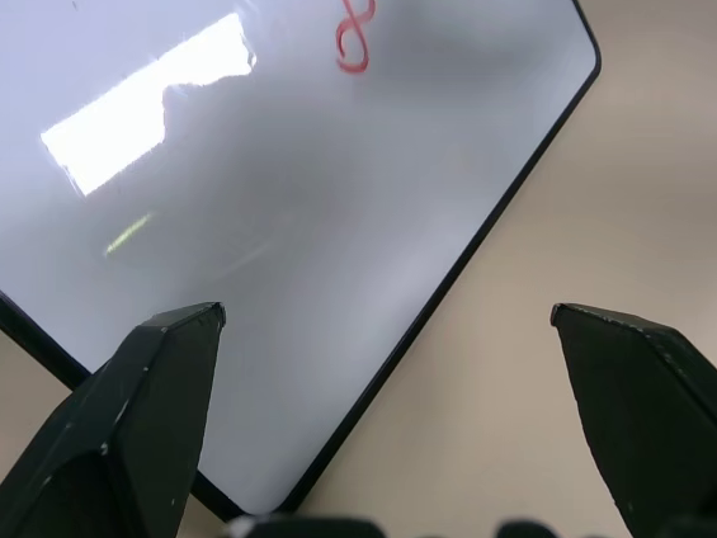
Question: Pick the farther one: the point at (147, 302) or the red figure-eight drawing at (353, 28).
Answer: The red figure-eight drawing at (353, 28) is the farther one.

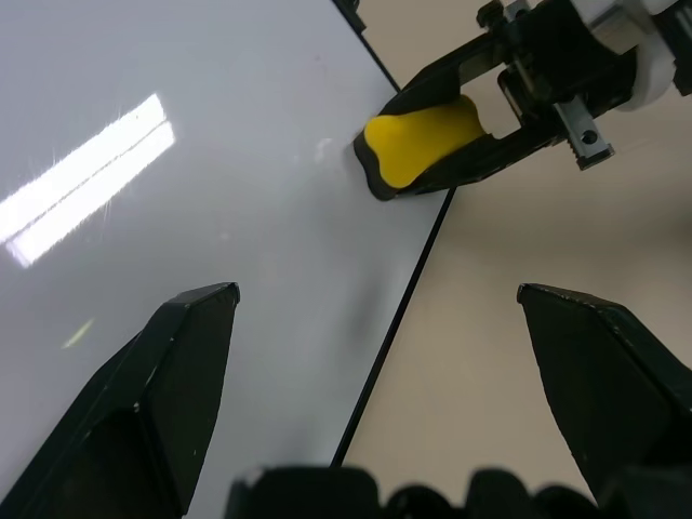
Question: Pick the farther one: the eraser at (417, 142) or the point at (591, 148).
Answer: The eraser at (417, 142) is the farther one.

